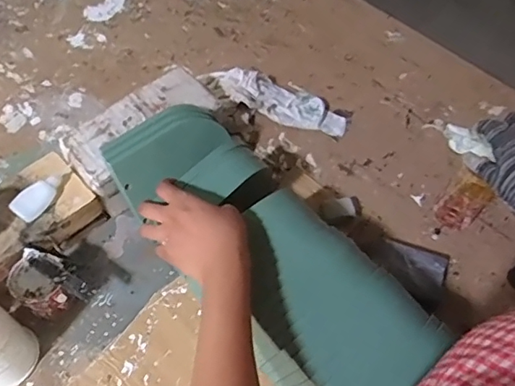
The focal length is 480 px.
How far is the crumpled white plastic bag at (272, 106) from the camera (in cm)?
82.2
